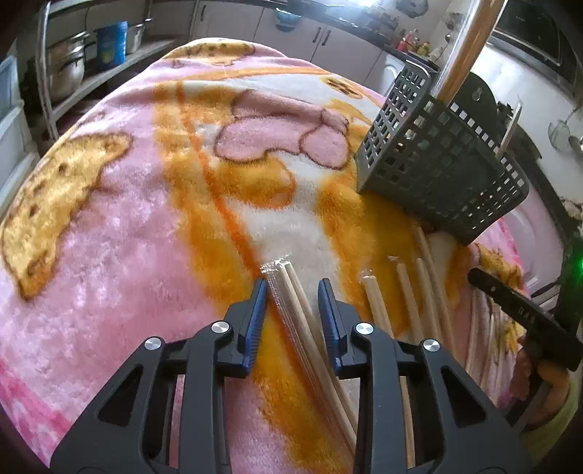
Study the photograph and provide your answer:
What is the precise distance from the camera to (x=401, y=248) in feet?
0.556

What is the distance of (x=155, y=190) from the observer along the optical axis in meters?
0.126

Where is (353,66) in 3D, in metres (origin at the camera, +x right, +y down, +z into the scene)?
(0.427, -1.131, 1.176)

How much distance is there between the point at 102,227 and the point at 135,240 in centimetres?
2.7

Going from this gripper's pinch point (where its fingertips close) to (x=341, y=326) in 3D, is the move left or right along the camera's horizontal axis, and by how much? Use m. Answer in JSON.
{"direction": "right", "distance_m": 0.019}

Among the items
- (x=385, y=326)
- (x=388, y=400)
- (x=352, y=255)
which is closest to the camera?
(x=388, y=400)

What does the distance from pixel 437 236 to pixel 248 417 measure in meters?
0.226

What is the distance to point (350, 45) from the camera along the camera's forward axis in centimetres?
104.4

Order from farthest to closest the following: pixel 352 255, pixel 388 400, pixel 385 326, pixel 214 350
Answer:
pixel 352 255
pixel 385 326
pixel 214 350
pixel 388 400

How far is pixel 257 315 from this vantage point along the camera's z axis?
91 mm

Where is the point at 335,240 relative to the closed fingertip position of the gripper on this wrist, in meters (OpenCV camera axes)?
(0.031, -0.030, 0.021)

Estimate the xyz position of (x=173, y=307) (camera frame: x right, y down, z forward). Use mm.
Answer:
(-58, 37, 96)

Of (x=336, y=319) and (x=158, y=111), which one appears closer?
(x=336, y=319)

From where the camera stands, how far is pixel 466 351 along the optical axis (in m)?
0.136

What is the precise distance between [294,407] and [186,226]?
11.5 centimetres

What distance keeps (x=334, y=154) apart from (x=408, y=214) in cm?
9.3

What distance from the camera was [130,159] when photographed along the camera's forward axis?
0.430 feet

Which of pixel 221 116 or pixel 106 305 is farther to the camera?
pixel 221 116

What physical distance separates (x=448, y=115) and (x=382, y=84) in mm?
1348

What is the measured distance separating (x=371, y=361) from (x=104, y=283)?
128 millimetres

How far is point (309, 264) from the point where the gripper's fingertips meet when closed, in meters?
0.020

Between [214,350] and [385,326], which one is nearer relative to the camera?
[214,350]

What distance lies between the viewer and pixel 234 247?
0.125m

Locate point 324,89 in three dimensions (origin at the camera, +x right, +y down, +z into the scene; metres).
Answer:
(0.057, -0.245, 0.326)

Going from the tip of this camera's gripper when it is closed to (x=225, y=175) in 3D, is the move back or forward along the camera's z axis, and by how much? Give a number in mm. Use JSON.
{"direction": "forward", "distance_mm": 20}

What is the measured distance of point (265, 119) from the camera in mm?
208

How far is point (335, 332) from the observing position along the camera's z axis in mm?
76
